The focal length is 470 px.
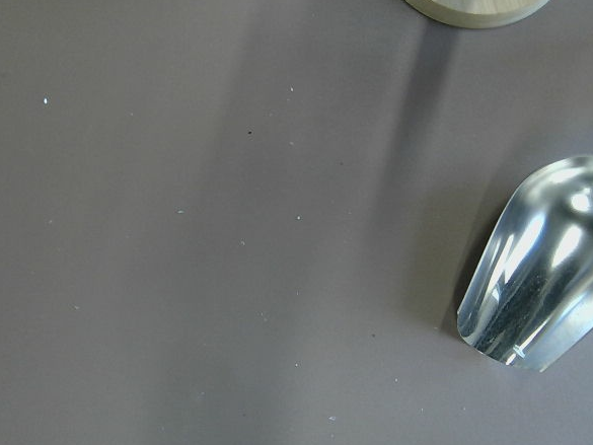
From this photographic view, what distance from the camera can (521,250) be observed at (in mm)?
301

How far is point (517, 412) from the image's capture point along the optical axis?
1.037 ft

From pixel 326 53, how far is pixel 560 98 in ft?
0.558

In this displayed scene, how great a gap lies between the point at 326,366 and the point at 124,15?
29.0cm

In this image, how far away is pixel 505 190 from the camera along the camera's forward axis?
1.073ft

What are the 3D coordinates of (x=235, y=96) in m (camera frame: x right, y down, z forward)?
(-0.044, -0.090, 0.337)

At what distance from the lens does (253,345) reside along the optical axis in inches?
12.75

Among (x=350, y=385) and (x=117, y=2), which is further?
(x=117, y=2)

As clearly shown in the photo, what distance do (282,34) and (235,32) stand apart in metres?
0.034

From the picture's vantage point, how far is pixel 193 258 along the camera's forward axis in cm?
32.9

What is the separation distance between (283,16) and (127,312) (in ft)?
0.782

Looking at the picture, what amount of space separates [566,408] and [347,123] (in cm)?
24.7

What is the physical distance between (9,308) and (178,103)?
186mm

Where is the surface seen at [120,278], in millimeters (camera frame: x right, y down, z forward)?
(-123, 39, 329)

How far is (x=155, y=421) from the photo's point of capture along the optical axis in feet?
1.055

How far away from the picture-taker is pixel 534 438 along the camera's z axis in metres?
0.315

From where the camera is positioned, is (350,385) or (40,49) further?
(40,49)

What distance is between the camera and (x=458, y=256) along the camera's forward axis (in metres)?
0.325

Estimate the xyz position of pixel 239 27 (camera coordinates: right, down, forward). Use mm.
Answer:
(-41, -141, 340)

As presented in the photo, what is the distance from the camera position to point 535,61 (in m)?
0.334
